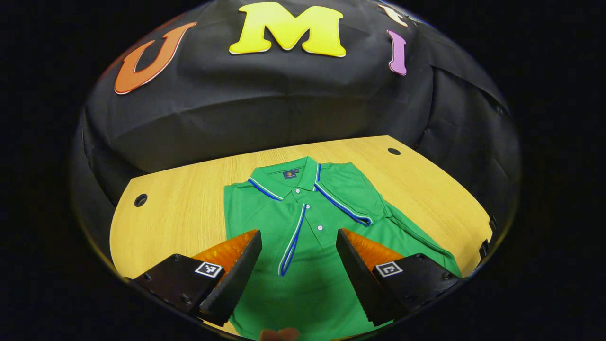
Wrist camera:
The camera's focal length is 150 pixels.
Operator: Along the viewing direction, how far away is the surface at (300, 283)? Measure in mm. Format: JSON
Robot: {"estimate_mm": 147}
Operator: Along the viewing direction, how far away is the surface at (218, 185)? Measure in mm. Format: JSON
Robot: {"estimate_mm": 309}
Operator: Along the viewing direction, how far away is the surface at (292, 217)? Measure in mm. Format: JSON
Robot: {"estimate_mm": 247}
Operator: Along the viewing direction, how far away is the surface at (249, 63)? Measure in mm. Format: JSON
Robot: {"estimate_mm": 273}
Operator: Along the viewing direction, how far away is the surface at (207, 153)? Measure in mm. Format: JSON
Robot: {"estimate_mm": 387}
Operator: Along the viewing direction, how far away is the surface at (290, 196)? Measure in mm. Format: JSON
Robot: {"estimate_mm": 290}
